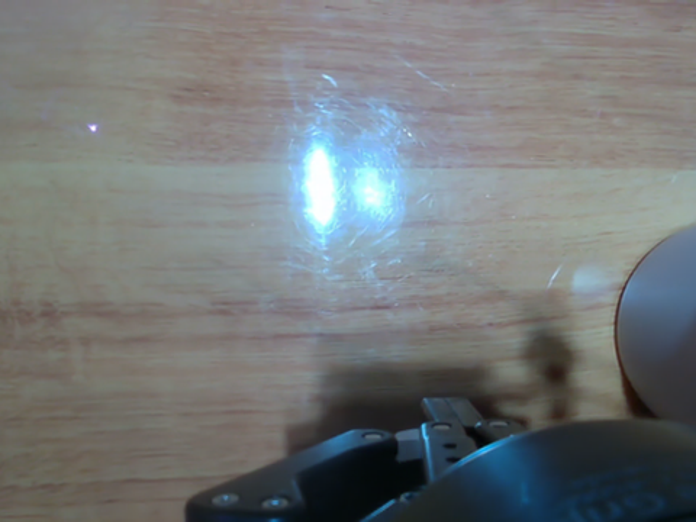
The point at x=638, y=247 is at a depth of 0.391 m.
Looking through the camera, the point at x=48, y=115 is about 0.387 m away.
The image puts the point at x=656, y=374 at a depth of 0.345 m.
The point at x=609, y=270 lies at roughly 0.391 m from the camera.
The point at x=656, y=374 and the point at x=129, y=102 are 0.330 m apart.
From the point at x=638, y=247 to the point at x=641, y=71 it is 0.103 m.
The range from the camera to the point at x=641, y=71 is 0.391 m.
